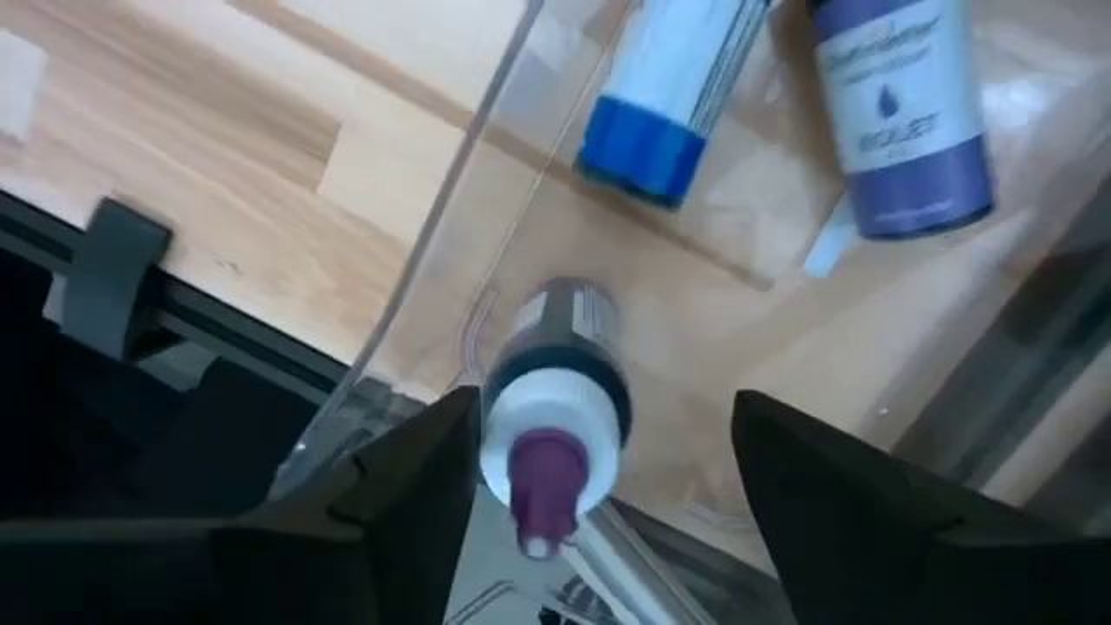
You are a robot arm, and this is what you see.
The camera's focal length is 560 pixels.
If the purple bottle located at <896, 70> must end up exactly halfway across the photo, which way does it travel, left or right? Left
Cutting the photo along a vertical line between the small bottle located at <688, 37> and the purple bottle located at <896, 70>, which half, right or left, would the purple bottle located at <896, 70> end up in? Right
